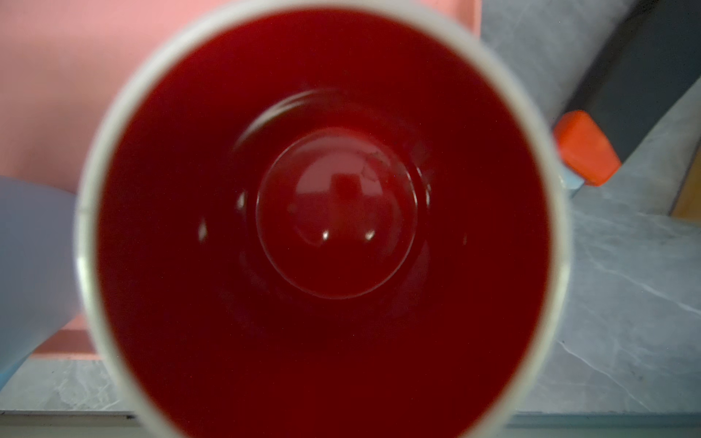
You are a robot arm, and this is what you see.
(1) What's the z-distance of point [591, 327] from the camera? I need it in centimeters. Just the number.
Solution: 13
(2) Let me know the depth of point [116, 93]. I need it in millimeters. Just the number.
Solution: 118
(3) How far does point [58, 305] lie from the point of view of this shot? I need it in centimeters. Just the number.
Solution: 10
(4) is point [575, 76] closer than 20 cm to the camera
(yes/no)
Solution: yes
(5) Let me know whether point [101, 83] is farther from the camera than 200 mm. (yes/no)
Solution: no
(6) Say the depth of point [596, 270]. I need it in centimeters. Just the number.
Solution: 12
